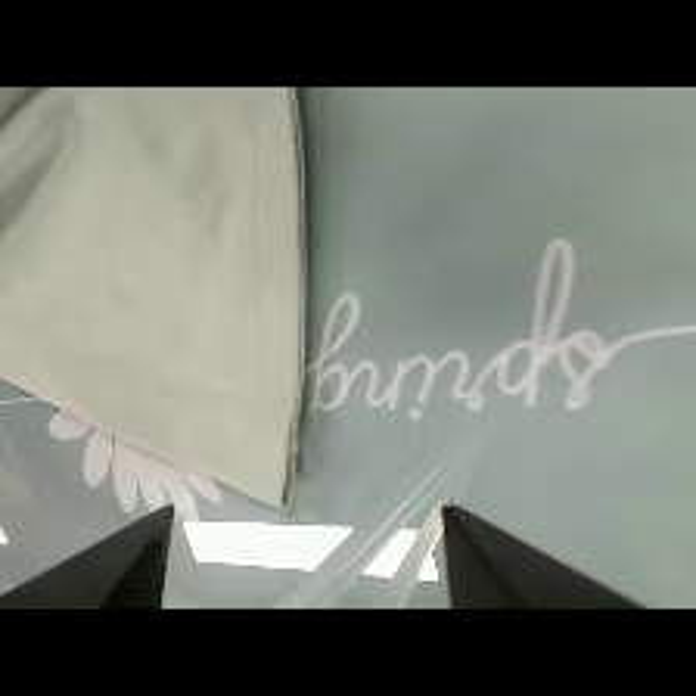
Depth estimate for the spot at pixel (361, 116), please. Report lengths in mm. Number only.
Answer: 212
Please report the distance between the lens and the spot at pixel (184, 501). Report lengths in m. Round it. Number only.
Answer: 0.31
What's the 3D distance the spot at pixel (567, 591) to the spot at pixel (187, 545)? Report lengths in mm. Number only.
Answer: 213
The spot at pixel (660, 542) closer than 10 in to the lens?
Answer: yes
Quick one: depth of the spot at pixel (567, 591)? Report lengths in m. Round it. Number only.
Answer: 0.14
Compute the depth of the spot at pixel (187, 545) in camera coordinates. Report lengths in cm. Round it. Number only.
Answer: 32
